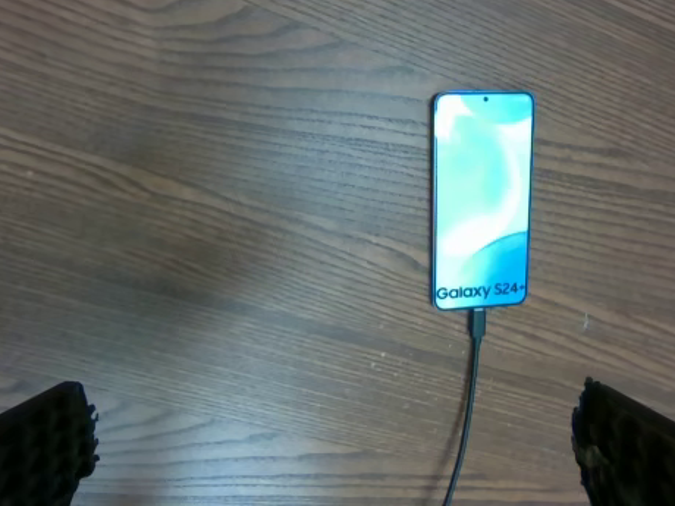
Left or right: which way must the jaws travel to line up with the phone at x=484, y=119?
right
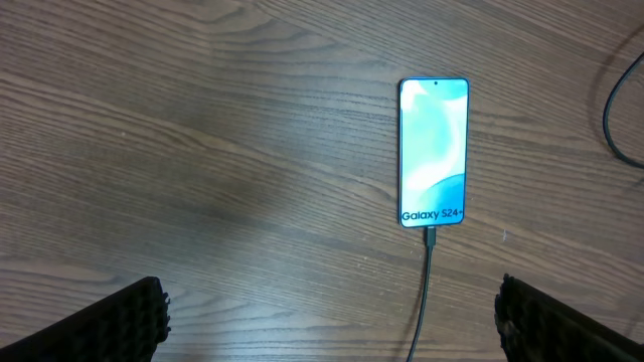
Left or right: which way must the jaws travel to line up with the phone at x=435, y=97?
right
